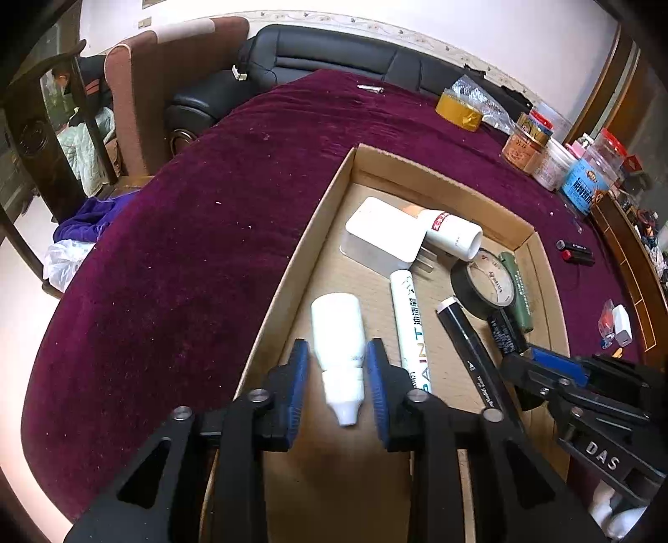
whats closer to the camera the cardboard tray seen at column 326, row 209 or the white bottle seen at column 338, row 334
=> white bottle
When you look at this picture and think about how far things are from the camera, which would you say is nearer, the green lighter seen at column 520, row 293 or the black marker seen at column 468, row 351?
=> black marker
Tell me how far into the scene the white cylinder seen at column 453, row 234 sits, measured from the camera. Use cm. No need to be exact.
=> 16
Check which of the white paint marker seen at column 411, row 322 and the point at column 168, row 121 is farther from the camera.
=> point at column 168, row 121
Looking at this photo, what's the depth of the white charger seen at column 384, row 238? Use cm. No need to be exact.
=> 16
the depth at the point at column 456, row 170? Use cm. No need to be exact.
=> 29
